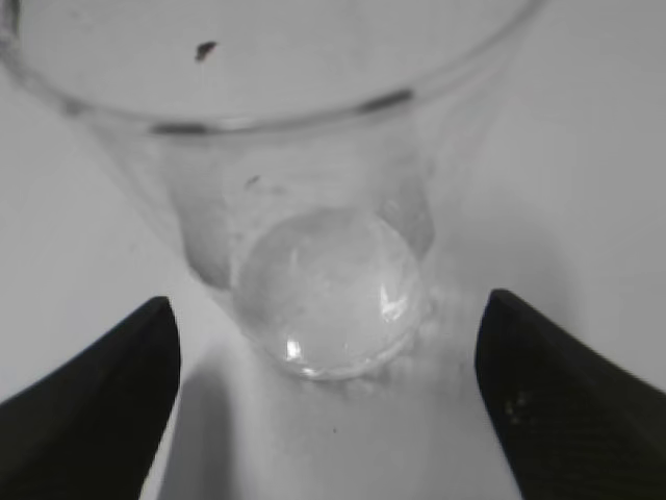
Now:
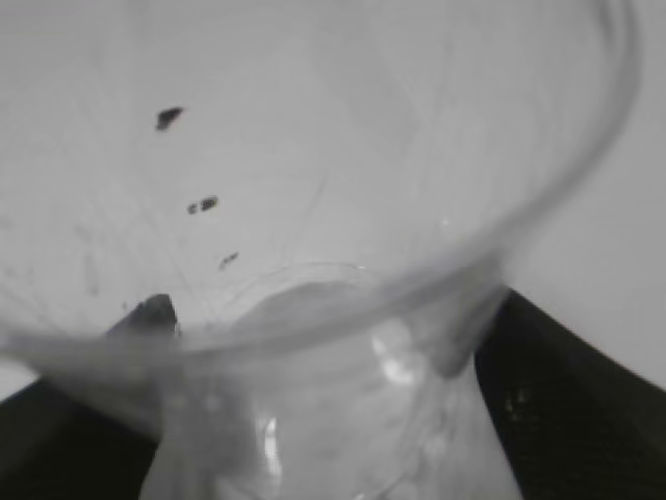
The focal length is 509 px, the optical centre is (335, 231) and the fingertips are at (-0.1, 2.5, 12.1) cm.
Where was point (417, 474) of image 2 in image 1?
[414, 350]
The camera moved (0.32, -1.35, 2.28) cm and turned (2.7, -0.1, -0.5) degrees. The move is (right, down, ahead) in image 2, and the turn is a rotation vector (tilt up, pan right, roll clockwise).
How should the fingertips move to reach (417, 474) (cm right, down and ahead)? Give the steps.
Match in image 1: (414, 350)
Lens distortion: small
Corrected for the turn = (414, 350) rotated by (-2.7, 0.1, 0.5) degrees = (415, 376)
Shift in y = 376 − 474 = -98 px
Pixels from centre = 376 − 231 = 145 px
Depth = (focal length × move down − pixels from centre × move ahead) / shift = (509 × (-1.35) − 145 × 2.28) / (-98) = (-687.15 − 330.6) / (-98) = -1017.75 / (-98) = 10.4 cm
Right of the camera = (x − centre x) × depth / focal length = (417 − 335) × 10.4 / 509 = 1.7 cm
Down from the camera = (y − centre y) × depth / focal length = (474 − 231) × 10.4 / 509 = 5.0 cm
From the fingertips = (right, down, depth) − fingertips = (1.7, 5.0, 10.4) − (-0.1, 2.5, 12.1) = (1.8, 2.5, -1.7) cm
Between the fingers? maybe
